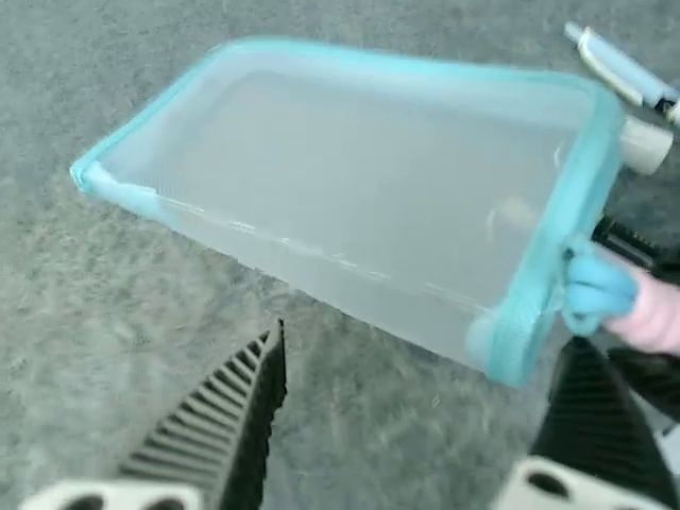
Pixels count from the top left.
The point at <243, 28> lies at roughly 298 millimetres from the camera.
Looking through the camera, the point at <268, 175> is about 218 millimetres away.
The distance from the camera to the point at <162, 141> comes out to 264 millimetres.
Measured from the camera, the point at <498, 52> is 265 millimetres away.
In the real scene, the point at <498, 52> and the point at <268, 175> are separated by 149 millimetres, point to point.
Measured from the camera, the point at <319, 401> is 201 millimetres away.
